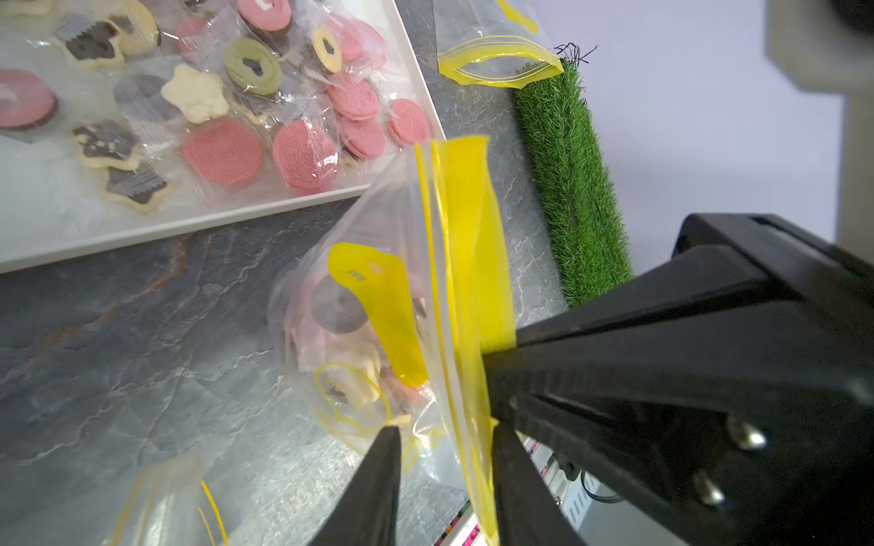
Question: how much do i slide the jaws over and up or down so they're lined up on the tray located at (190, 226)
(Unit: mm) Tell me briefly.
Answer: The offset is 151 mm left and 26 mm up.

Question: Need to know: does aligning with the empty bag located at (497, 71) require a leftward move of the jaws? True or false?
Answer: false

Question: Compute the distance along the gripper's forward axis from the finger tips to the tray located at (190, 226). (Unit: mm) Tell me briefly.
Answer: Looks like 114 mm.

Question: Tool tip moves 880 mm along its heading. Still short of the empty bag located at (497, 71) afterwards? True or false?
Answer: false

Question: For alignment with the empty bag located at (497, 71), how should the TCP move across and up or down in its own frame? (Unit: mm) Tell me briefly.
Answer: Go 72 mm right and 122 mm up.

